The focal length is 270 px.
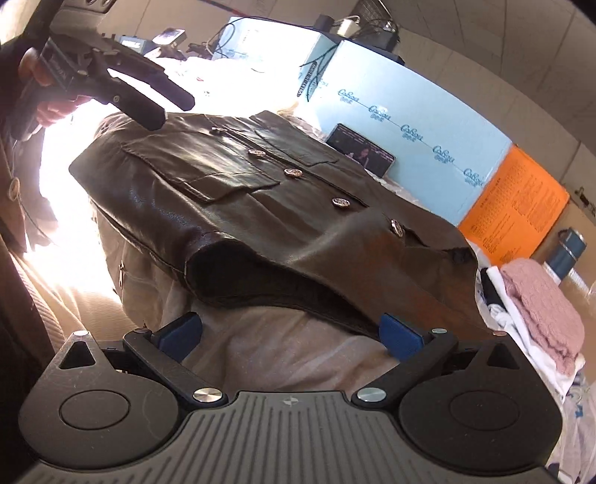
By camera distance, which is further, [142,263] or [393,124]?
[393,124]

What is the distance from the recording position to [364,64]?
0.529 meters

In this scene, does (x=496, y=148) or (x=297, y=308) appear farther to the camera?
(x=496, y=148)

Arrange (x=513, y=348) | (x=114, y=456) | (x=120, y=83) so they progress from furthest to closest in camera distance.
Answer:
(x=120, y=83) → (x=513, y=348) → (x=114, y=456)

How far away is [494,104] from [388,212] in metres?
4.106

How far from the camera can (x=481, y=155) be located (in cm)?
47.7

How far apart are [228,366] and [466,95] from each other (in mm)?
4393

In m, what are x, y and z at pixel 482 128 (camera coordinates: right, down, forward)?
(0.422, -0.261, 0.455)

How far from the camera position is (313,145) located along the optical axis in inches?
18.19

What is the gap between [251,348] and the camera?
0.144m

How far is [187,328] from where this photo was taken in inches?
4.29

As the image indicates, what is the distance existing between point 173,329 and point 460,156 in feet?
2.063

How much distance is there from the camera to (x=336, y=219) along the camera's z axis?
260 millimetres

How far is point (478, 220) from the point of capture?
557mm

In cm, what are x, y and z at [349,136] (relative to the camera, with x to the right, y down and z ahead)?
(14.2, -25.7, 59.6)

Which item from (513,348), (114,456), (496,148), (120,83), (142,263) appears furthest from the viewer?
(496,148)

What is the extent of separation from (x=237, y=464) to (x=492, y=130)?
677mm

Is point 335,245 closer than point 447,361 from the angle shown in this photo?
No

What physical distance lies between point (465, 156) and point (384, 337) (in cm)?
56.8

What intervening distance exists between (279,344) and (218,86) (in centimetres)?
64.1

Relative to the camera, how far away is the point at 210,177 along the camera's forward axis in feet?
0.627

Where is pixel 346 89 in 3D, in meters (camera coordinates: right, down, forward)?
(0.136, -0.375, 0.571)

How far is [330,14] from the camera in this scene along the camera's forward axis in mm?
2395
